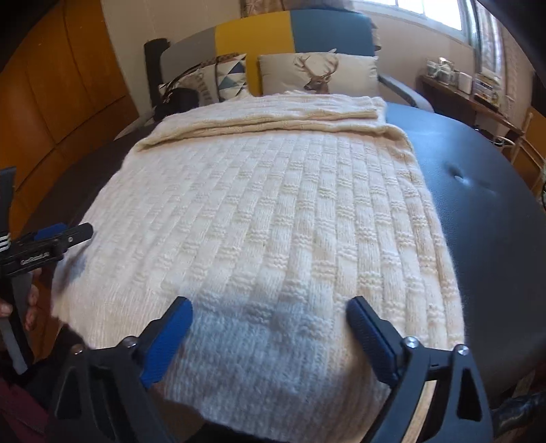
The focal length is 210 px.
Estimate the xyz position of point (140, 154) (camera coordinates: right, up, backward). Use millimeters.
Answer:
(-231, 148, -307)

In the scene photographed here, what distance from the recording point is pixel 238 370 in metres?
0.10

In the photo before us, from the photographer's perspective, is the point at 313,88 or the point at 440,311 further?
the point at 313,88

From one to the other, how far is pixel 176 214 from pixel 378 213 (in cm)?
17.4

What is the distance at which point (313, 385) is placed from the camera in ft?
0.28

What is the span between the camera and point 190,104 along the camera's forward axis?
2.430ft

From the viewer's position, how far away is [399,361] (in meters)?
0.06

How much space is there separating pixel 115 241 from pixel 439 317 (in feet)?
0.91

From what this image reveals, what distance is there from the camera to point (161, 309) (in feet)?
0.40

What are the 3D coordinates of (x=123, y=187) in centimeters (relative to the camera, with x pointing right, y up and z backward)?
(-20.9, 7.1, -24.2)

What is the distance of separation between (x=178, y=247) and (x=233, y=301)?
0.07 m

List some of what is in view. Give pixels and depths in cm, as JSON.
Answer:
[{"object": "knit", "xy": [273, 222], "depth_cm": 15.7}]

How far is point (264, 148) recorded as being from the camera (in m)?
0.23

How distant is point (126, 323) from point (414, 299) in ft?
0.64

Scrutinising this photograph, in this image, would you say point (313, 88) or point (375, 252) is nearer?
point (375, 252)

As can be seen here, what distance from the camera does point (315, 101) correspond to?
0.29 metres

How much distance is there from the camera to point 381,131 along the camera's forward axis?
0.22m

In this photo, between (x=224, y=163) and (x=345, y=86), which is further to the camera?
(x=345, y=86)
